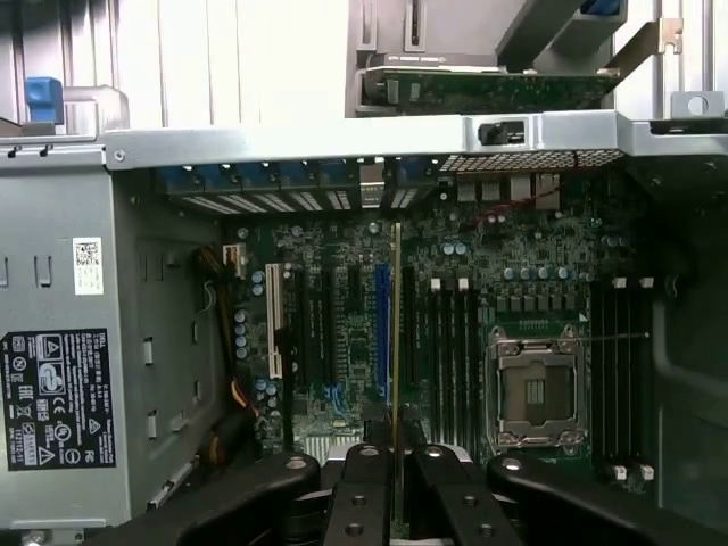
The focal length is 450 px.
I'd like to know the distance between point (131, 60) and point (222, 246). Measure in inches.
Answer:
6.8 in
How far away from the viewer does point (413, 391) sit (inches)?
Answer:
13.6 in
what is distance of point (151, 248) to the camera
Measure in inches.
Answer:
9.3 in
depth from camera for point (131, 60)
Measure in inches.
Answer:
14.1 in
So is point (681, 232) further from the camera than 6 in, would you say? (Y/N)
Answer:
Y
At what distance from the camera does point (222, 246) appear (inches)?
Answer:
13.6 in
